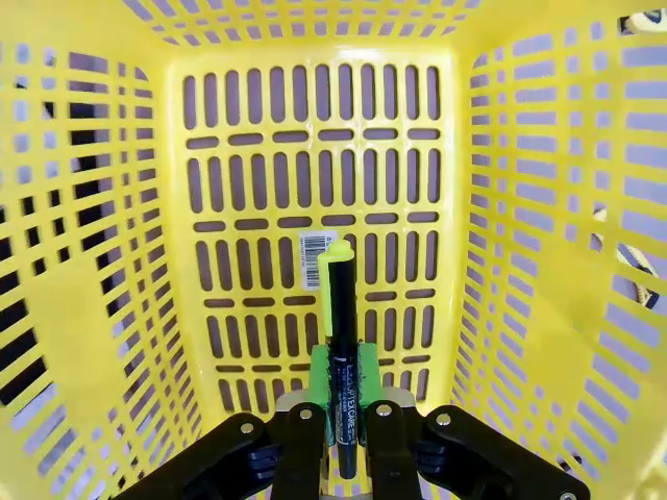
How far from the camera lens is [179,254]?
0.773ft

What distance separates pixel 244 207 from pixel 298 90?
8.1 centimetres

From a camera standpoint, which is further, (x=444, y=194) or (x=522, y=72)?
(x=444, y=194)

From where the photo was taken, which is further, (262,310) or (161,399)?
(262,310)

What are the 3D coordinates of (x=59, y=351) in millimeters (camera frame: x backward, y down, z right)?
(-123, 40, -111)

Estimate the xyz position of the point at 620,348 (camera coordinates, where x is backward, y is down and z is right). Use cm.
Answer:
(-11.1, 3.6, 11.1)

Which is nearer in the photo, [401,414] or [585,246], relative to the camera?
[401,414]

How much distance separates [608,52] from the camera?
9.9cm

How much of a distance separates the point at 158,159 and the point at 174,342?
0.118 meters

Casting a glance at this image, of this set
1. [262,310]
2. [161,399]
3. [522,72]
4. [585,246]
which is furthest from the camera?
[262,310]

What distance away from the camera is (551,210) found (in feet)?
0.492

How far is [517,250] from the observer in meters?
0.179

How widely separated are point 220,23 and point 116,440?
21.9 centimetres

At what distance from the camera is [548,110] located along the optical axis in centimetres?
14.1

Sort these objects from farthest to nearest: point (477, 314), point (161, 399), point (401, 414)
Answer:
point (477, 314) → point (161, 399) → point (401, 414)

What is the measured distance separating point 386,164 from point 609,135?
0.139 m

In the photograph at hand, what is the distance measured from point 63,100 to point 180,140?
9.9 cm

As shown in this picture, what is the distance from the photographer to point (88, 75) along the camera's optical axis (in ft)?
0.439

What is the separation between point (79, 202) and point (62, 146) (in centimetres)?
2.7

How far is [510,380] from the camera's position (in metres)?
0.189

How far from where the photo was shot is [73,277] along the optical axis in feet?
0.445

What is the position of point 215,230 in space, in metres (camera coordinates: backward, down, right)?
(-0.236, -0.015, -0.075)

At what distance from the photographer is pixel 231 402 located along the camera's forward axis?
0.901ft
